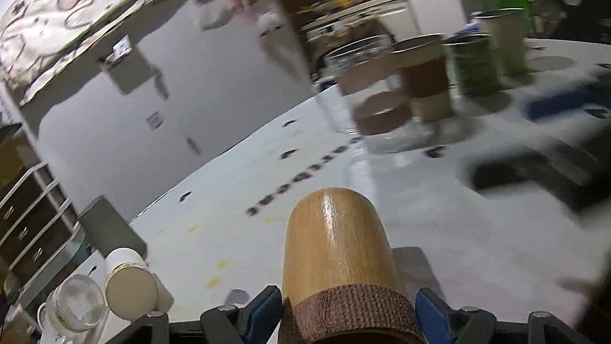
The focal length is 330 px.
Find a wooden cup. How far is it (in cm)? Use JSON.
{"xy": [348, 328], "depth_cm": 12.1}
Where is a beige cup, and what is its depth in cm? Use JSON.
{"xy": [419, 57], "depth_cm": 33.8}
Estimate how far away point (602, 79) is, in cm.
32.7
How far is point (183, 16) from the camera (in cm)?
92.6
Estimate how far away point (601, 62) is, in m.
0.368
